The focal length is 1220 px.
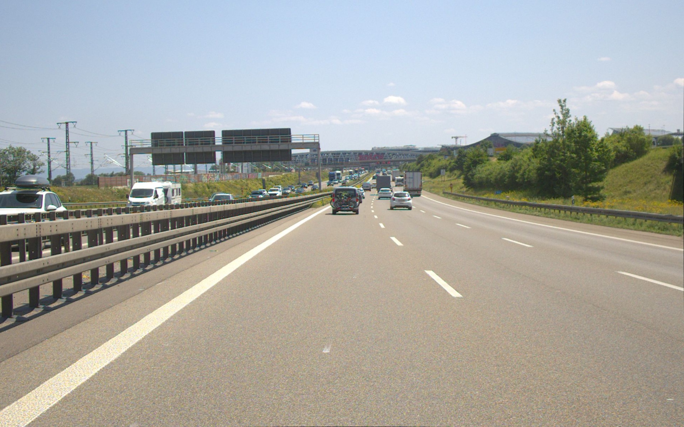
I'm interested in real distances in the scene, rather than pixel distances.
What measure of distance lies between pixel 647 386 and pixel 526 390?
103 cm

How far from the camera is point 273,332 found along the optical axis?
1319cm

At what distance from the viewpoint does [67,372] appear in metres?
10.1

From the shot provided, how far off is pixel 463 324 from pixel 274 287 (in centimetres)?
565

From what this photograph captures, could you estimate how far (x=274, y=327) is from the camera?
44.6 ft

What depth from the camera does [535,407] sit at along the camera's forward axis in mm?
8734

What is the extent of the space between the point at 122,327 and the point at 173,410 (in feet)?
17.0

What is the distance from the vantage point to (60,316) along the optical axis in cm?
1469

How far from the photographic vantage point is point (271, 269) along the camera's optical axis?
23325 mm

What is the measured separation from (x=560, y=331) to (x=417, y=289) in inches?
220

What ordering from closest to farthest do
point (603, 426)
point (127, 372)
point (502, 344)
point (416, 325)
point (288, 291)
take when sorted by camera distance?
point (603, 426) → point (127, 372) → point (502, 344) → point (416, 325) → point (288, 291)

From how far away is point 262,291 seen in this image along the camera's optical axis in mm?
18419

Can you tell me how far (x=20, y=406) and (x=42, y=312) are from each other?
22.8 feet

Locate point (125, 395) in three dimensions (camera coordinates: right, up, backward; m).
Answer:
(-1.58, -1.37, -9.02)

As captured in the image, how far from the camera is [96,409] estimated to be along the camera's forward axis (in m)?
8.48

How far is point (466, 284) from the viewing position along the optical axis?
1966 cm

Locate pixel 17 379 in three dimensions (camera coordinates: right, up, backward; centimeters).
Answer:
(-259, -136, -980)

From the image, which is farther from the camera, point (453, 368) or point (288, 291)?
point (288, 291)

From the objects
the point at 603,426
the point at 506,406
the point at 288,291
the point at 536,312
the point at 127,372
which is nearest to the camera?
the point at 603,426

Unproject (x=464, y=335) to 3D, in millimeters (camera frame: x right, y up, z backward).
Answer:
(1323, -1331, -12984)

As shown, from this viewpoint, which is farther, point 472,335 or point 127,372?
point 472,335

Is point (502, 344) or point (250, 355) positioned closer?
point (250, 355)

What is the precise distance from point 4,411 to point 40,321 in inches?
231
